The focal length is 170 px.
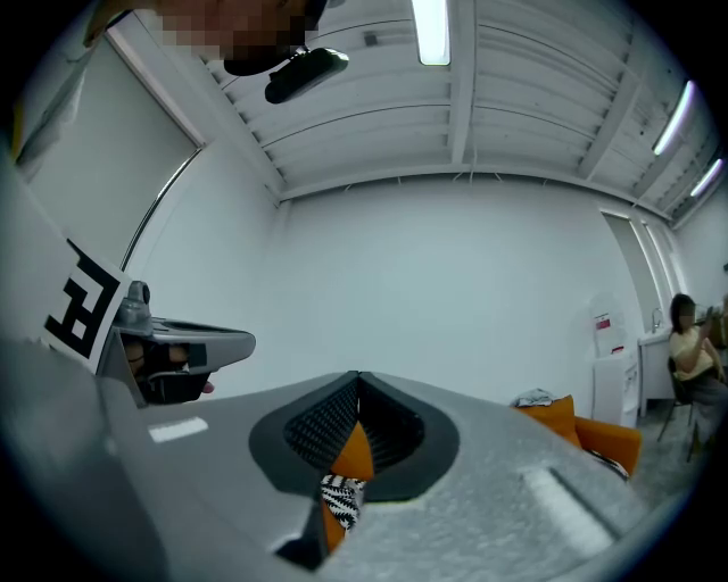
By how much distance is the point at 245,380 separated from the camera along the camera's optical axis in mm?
1161

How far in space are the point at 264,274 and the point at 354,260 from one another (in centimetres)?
87.9

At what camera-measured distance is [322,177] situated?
1.543 metres

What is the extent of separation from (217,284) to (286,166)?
1.293 metres

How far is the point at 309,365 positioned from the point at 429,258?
1.142m

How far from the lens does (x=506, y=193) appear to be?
1.207m

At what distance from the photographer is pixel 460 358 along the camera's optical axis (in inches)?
36.73

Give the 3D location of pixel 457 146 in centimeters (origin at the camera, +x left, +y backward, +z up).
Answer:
(-78.3, -106.3, 118.7)

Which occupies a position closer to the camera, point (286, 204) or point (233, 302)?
point (233, 302)

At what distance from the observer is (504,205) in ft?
3.863

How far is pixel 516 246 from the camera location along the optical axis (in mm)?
1050

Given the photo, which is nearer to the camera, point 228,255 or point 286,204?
point 228,255

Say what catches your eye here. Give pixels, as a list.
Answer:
- seated person (687, 341)

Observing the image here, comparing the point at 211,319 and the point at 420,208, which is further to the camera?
the point at 420,208

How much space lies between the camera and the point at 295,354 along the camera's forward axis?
117.5cm

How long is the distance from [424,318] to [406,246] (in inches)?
21.84

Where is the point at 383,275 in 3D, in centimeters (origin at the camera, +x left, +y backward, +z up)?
(-14.9, -121.3, 9.9)

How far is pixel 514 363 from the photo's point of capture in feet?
2.727
